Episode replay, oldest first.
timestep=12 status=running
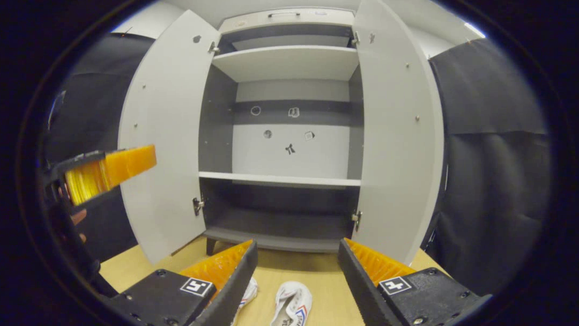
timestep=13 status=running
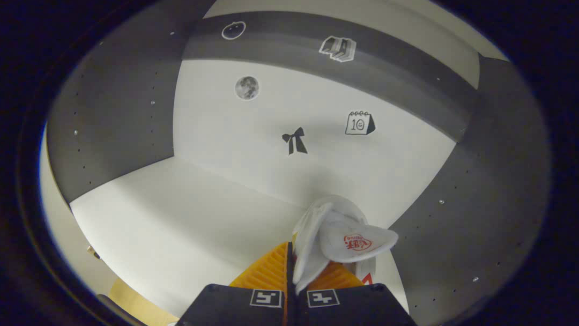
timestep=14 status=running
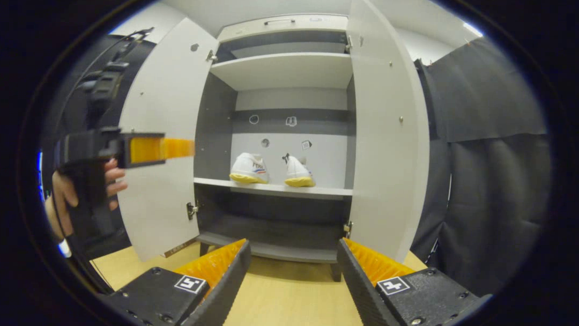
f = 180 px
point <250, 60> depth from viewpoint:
45.7 cm
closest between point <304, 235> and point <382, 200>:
point <382, 200>
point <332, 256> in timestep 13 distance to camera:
9.9 cm
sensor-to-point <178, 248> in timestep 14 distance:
46.9 cm
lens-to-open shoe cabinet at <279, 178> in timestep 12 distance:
42.8 cm
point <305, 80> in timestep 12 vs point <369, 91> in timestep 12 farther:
point <305, 80> in timestep 12
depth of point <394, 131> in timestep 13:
18.5 cm
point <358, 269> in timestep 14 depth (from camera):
8.5 cm
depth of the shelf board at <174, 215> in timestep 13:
17.7 cm
